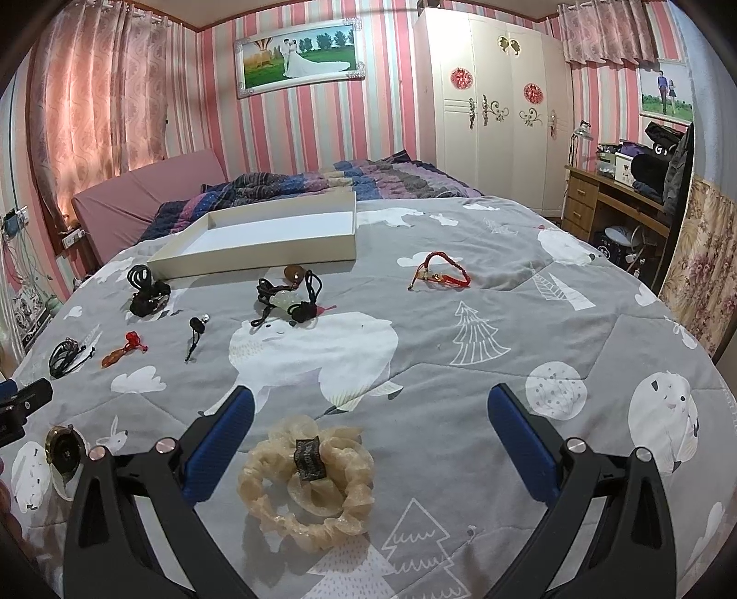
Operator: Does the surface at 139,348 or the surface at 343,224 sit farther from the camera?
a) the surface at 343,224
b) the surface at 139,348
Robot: a
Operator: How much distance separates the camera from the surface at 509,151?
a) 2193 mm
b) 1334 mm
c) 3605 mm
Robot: a
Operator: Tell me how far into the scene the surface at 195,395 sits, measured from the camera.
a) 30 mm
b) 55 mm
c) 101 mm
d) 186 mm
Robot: d
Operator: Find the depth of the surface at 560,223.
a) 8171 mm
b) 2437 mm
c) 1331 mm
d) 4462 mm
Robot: b
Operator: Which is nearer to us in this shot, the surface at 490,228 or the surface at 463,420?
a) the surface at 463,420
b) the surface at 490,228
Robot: a
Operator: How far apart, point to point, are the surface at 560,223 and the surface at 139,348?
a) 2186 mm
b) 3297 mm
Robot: b
